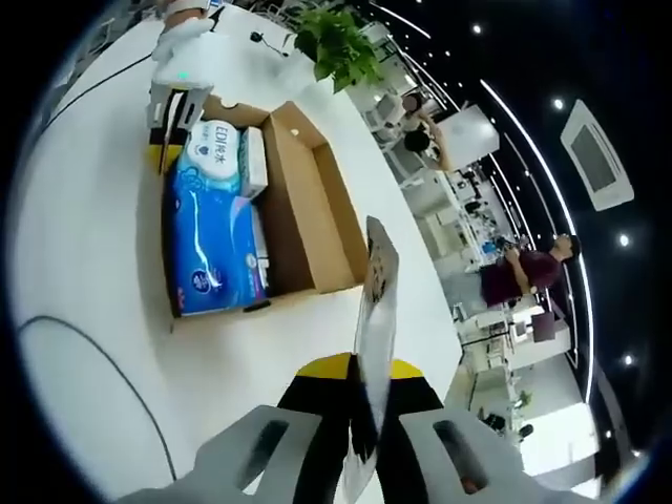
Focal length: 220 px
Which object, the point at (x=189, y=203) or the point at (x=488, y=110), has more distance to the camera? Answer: The point at (x=488, y=110).
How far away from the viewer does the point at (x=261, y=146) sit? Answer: ~281mm.
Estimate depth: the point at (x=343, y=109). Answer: ~834mm.
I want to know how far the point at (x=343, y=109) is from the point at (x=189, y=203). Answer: ~894mm.
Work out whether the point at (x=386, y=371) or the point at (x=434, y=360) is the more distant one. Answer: The point at (x=434, y=360).
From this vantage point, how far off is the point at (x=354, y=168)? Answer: ~641mm.
